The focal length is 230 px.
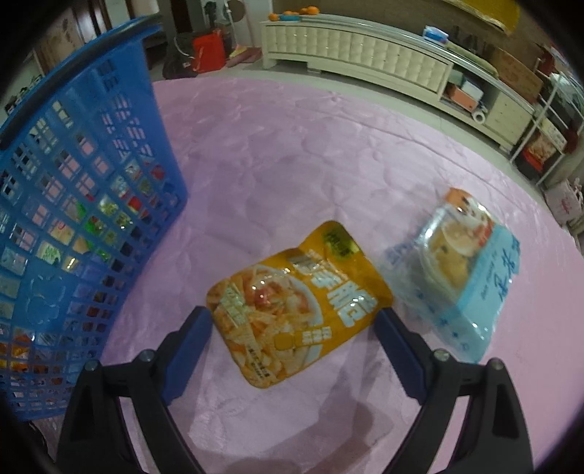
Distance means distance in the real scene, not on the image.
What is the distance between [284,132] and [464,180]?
16.4cm

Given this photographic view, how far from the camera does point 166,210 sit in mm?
134

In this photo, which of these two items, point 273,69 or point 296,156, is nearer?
point 296,156

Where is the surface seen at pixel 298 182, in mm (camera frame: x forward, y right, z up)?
(146, 4, 44)

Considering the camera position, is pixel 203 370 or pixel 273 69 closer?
pixel 203 370

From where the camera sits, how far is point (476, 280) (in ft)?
0.254

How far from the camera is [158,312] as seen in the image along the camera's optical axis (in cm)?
11.2

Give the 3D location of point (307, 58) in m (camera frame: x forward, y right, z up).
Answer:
(0.963, 0.087, 1.124)

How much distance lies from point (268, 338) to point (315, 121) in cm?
17.7

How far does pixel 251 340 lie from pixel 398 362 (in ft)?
0.224

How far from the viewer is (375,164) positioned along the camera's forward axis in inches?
6.02

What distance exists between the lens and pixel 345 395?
92mm

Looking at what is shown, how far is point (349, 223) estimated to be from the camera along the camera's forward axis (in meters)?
0.132

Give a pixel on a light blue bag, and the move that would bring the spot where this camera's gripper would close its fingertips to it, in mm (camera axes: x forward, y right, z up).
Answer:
(464, 269), offset (-49, 78, 27)

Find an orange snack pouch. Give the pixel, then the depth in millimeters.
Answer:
(292, 303), 107 millimeters

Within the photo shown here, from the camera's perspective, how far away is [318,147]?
0.161 meters

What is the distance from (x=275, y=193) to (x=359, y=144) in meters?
0.084

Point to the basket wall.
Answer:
(84, 204)

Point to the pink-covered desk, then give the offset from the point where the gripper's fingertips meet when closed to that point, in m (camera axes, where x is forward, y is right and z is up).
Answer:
(292, 146), offset (0.033, -0.002, 0.116)

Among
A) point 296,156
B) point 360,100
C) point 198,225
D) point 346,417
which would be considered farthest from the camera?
point 360,100

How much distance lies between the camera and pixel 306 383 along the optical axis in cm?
9.6
